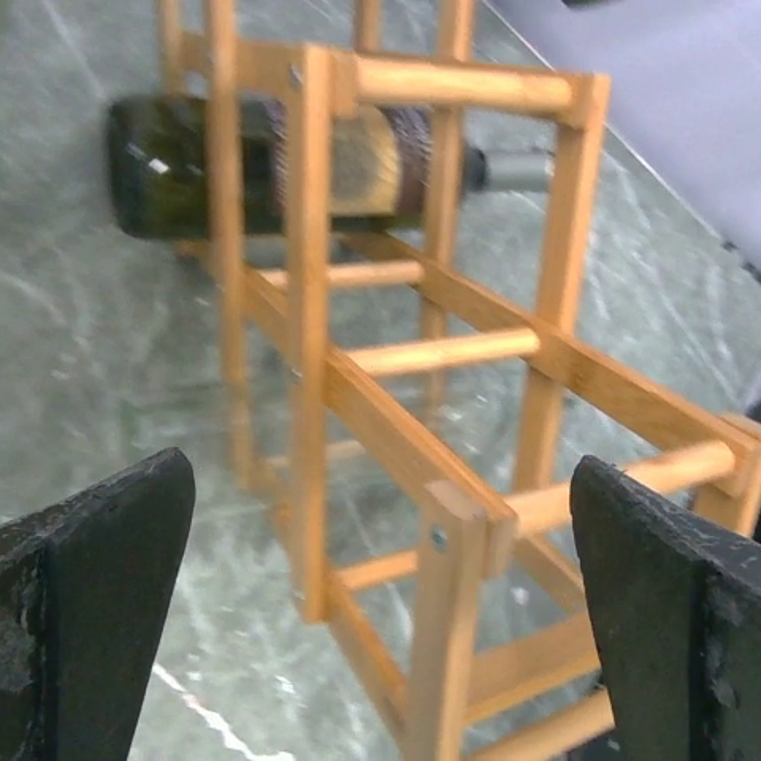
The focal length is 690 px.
Is nudging the bottle at column 154, row 122 to the left in the camera frame the way to close the gap between it and the gripper?
[A] no
[B] yes
[A]
Seen from the wrist camera, if a straight sideways move brings the gripper against the bottle at column 154, row 122, which side of the bottle at column 154, row 122, right or left, stays untouched?
[A] left
[B] right
[A]
